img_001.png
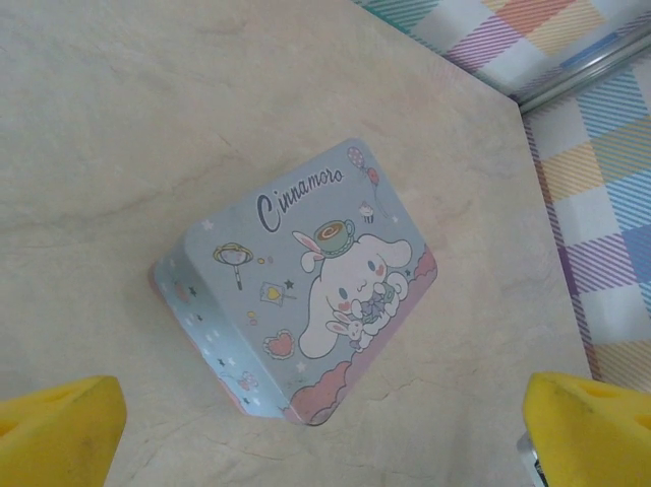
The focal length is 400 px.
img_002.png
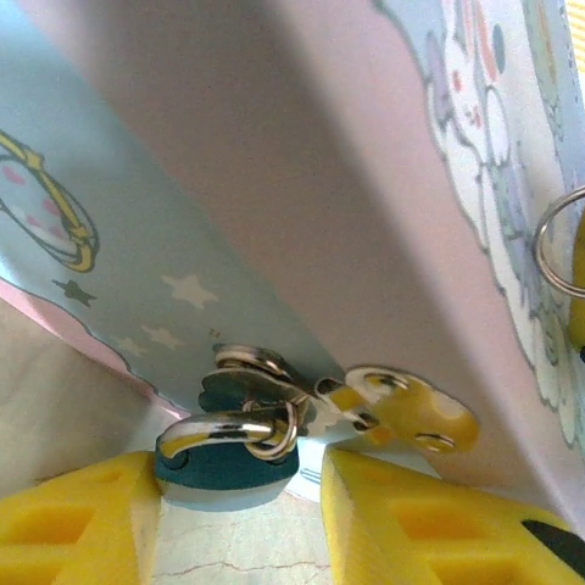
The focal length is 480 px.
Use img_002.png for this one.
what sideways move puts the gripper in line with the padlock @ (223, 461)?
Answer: Close to 0.3 cm left.
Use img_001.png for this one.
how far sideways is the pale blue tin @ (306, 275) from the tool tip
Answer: About 0.8 cm left, I think.
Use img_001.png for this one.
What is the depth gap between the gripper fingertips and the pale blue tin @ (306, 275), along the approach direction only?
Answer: About 13.8 cm, forward only.
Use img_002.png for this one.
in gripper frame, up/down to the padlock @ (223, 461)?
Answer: 1.1 cm up relative to the gripper axis.
